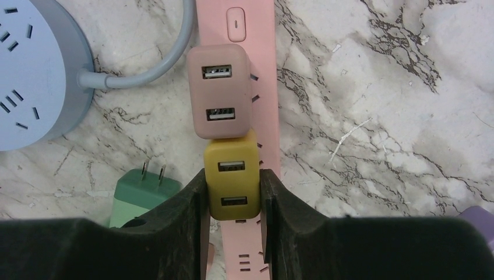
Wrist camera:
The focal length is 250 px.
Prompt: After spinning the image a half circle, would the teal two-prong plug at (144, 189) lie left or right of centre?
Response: Right.

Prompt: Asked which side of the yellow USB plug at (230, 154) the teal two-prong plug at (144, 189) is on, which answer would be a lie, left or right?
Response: Right.

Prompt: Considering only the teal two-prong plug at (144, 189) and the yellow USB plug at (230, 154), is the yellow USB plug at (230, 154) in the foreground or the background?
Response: The foreground.

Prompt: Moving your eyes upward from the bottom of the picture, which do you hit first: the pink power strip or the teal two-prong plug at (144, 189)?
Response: The teal two-prong plug.

